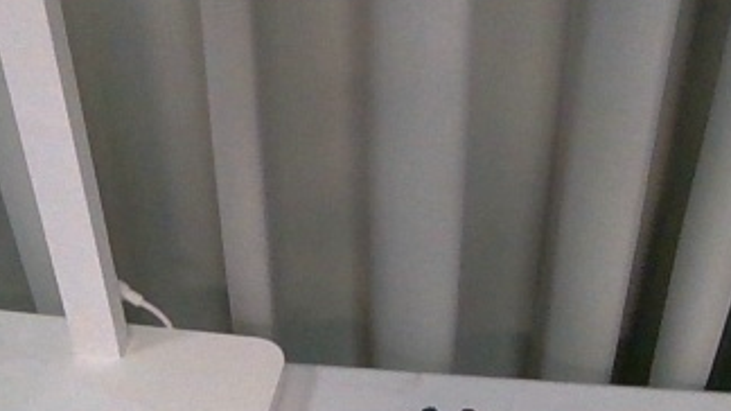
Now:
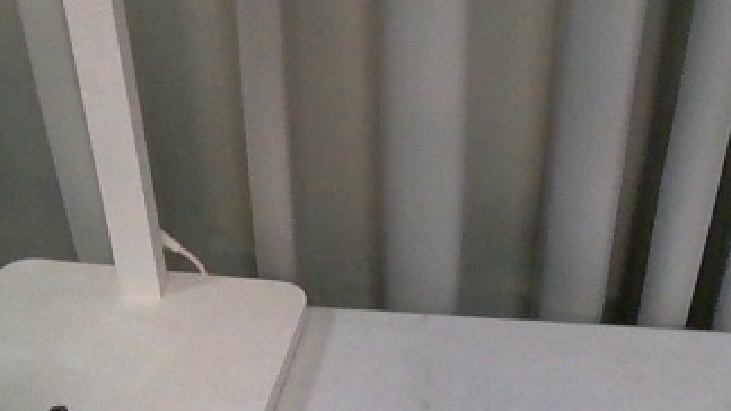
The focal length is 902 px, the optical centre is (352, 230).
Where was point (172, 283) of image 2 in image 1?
[134, 339]
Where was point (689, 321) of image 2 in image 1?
[710, 375]
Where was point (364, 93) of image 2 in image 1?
[349, 125]
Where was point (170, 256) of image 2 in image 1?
[130, 308]
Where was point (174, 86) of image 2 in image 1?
[134, 115]
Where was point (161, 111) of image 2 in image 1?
[119, 142]
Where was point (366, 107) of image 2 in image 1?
[351, 140]
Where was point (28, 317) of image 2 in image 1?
out of view
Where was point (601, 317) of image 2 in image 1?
[612, 369]
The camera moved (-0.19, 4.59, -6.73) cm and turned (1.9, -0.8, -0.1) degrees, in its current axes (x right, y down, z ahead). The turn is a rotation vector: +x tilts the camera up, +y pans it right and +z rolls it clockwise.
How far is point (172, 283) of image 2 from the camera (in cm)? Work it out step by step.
Match in image 1: (134, 339)
Lens distortion: small
With the camera's turn undone = (134, 339) rotated by (-1.9, 0.8, 0.1) degrees = (146, 369)
Disparity in y = 369 - 283 = 86 px
Pixels from centre = 369 - 230 = 139 px
Depth = (focal length * move down - pixels from centre * move ahead) / disparity = (902 * 4.59 - 139 * (-6.73)) / 86 = (4140.18 - (-935.47)) / 86 = 5075.65 / 86 = 59.0 cm
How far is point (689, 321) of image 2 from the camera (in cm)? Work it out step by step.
Match in image 1: (710, 375)
Lens distortion: small
With the camera's turn undone = (710, 375) rotated by (-1.9, 0.8, 0.1) degrees = (727, 407)
Disparity in y = 407 - 321 = 86 px
Pixels from centre = 407 - 230 = 177 px
Depth = (focal length * move down - pixels from centre * move ahead) / disparity = (902 * 4.59 - 177 * (-6.73)) / 86 = (4140.18 - (-1191.21)) / 86 = 5331.39 / 86 = 62.0 cm
